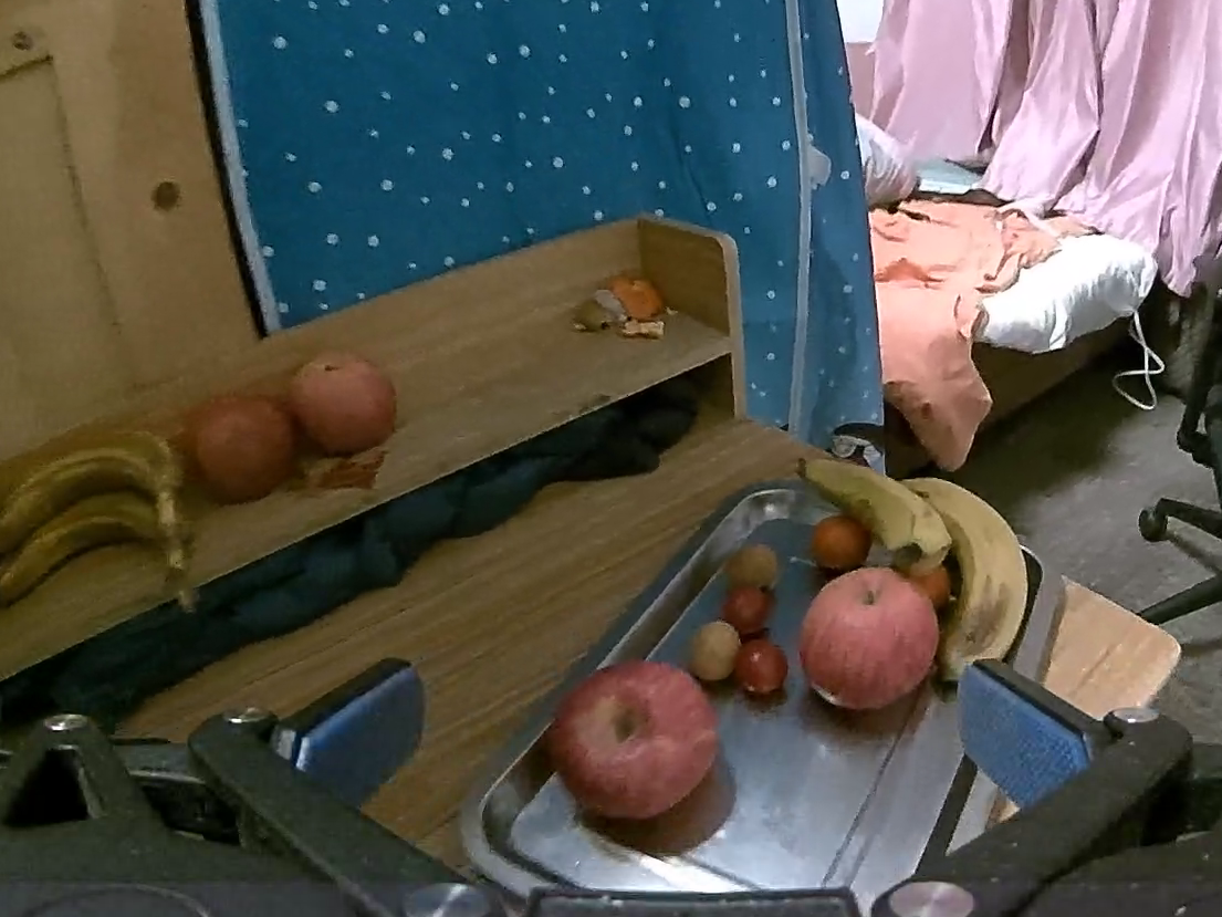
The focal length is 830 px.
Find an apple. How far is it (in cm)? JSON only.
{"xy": [635, 737], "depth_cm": 32.3}
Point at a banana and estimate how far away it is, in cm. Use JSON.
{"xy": [985, 616], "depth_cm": 38.4}
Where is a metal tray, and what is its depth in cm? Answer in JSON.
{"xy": [820, 796], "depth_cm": 34.1}
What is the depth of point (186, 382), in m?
0.46
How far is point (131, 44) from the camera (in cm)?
35.9
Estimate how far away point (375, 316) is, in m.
0.53
